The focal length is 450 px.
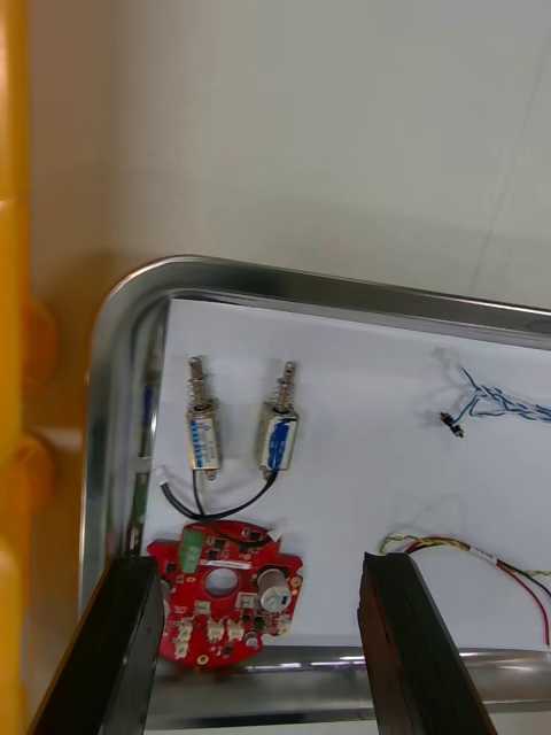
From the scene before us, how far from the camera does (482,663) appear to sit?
0.300 metres

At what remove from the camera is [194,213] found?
0.188 meters

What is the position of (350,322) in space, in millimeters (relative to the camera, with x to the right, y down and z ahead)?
(41, -16, 214)

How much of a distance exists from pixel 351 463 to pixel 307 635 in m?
0.125

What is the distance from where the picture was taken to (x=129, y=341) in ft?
0.603

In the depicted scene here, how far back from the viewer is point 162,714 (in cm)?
24.3

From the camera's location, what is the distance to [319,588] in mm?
266

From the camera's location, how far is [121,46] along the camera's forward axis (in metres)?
0.166

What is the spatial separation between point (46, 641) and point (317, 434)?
19.0cm

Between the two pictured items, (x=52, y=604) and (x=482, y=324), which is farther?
(x=52, y=604)

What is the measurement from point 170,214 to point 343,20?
0.101m

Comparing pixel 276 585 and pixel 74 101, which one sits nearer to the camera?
pixel 74 101

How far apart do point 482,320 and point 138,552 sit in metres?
0.205

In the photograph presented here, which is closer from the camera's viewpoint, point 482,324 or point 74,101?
point 74,101

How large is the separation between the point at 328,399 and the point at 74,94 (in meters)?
0.169

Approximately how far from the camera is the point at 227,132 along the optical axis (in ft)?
0.592

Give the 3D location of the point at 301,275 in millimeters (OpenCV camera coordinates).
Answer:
(14, -31, 172)

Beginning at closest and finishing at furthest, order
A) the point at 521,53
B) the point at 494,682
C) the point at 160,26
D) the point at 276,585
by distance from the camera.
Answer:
the point at 160,26
the point at 521,53
the point at 276,585
the point at 494,682

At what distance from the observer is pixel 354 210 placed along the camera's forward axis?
19.8 cm

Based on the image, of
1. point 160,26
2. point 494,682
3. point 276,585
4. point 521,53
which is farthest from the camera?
point 494,682

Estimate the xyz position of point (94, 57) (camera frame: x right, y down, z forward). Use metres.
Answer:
(-0.063, -0.111, 0.166)

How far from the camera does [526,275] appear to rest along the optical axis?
0.727ft

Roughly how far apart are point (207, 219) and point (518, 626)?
0.334m
